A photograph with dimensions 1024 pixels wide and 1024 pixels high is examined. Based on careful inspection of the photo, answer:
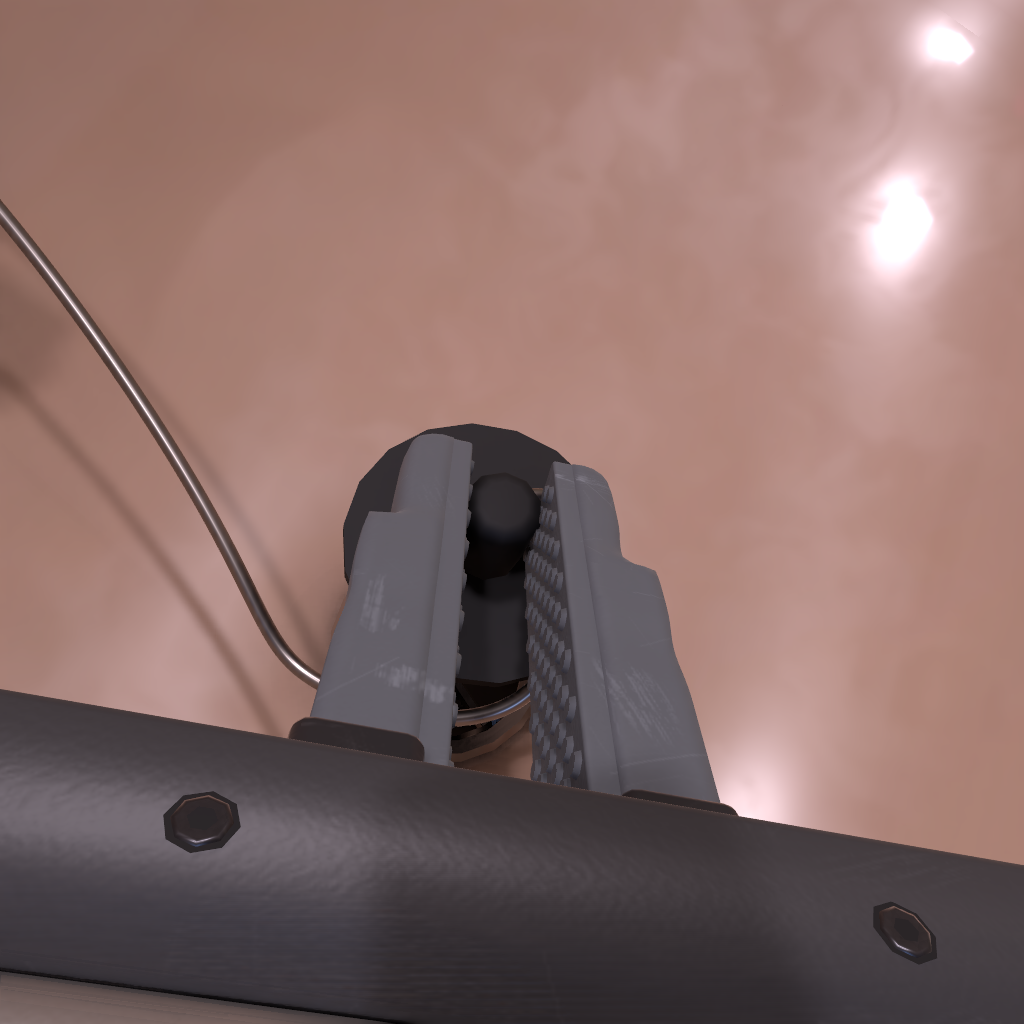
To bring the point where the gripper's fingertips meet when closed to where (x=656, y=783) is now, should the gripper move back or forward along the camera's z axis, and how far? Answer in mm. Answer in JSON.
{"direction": "back", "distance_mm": 66}

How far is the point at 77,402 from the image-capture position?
199mm

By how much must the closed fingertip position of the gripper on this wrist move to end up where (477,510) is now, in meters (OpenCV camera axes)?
(-0.004, 0.002, -0.010)

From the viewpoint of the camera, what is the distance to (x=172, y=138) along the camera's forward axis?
216 mm

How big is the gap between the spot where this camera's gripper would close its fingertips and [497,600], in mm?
19

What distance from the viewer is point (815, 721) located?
20.9cm

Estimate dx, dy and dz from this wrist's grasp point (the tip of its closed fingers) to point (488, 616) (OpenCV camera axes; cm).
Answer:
(-0.2, 2.1, 0.1)

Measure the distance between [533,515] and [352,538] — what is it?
34 mm

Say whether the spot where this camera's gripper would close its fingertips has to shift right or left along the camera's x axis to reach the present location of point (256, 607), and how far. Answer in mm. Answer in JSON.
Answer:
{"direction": "left", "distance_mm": 44}

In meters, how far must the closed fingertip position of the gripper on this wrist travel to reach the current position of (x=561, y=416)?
0.094

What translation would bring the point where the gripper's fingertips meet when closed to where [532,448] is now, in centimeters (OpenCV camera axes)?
(0.6, -1.0, 1.8)

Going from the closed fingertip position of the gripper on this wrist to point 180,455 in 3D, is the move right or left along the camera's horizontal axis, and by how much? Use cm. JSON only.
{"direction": "left", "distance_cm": 5.8}

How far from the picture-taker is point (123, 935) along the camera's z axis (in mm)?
49

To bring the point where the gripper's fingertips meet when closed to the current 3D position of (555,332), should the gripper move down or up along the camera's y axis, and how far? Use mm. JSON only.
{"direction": "up", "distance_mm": 50}

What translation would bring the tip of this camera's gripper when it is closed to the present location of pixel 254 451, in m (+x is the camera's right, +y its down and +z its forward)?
(-0.063, -0.013, 0.064)

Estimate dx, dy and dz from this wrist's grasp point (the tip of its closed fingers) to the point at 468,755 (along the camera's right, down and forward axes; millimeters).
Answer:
(-8, 59, 48)

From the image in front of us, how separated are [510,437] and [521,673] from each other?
0.156 ft

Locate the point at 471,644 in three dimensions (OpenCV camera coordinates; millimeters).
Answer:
(-7, 23, 151)

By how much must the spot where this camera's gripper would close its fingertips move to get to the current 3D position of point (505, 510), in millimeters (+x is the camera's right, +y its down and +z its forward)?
(1, 2, -9)
